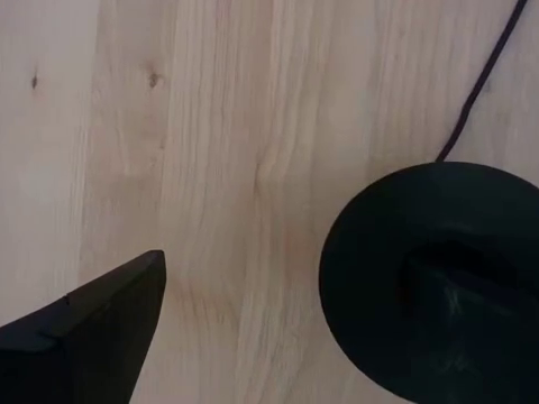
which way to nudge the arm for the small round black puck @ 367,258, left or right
Pretty sure it's right.
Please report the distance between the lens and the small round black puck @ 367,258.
It's roughly 0.106 m from the lens.
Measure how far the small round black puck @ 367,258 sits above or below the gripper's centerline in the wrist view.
I'd say 0.005 m up.
